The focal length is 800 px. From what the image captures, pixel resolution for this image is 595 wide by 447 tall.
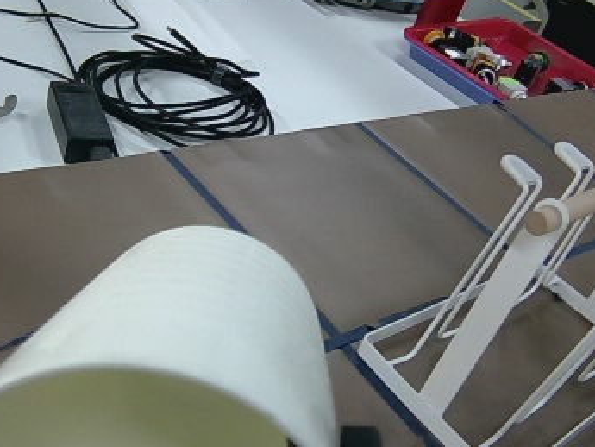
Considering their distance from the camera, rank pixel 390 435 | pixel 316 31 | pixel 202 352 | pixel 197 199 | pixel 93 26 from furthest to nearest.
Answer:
pixel 316 31, pixel 93 26, pixel 197 199, pixel 390 435, pixel 202 352

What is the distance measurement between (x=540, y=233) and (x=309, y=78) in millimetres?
691

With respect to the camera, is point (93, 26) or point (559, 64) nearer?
point (93, 26)

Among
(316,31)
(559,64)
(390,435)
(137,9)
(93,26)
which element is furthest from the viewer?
(559,64)

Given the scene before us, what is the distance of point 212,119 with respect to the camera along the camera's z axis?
0.88 m

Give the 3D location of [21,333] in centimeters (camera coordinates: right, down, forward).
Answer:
(-16.5, 6.6, 48.0)

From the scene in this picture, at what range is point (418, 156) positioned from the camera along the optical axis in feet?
2.71

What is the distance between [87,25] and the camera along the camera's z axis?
1.00 meters

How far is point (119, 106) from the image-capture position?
841 millimetres

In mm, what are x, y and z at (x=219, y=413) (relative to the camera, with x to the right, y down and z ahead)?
(-20, 48, 203)

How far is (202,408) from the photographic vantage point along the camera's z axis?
0.671 feet

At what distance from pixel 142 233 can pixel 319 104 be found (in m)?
0.48

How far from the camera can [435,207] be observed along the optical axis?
753 millimetres

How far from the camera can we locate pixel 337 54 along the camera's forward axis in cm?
116.8

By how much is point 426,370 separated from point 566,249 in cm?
18.2

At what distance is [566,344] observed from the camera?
2.113 ft

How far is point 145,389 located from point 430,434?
0.35 metres

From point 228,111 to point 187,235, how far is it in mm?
737

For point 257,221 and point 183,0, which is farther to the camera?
point 183,0

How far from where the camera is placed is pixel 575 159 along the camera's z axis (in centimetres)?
54.8

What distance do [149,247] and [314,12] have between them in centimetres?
114.1

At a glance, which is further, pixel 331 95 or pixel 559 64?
pixel 559 64

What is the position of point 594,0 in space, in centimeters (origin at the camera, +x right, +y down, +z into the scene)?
(74.3, -55.8, 199.6)
